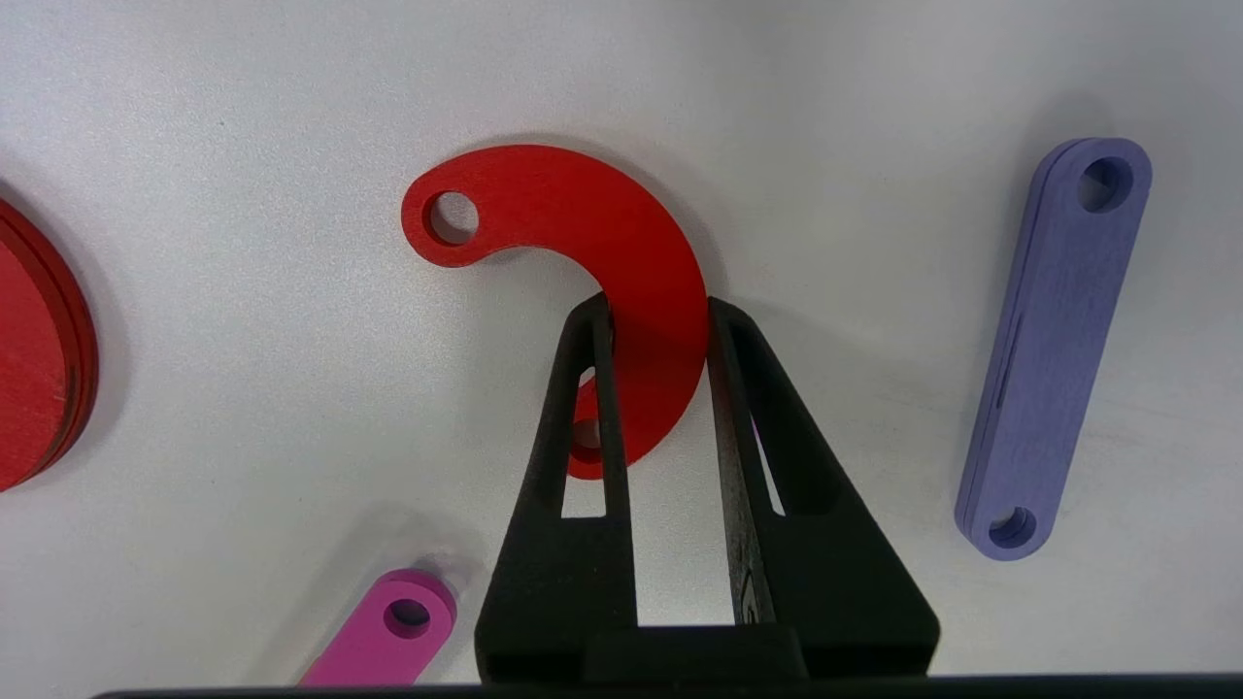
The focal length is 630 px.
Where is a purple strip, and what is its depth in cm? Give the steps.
Location: (1054, 349)
Edges: (989, 557), (1103, 138)
Size in pixels = sqrt((1103 - 989)**2 + (557 - 138)**2) = 434 px
Real size ~ 8.7 cm
Distance = focal length * real size / size in pixels = 630 * 8.7 / 434 = 12.6 cm
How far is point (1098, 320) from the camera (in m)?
0.120
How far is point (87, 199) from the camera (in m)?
0.119
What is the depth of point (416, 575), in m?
0.134
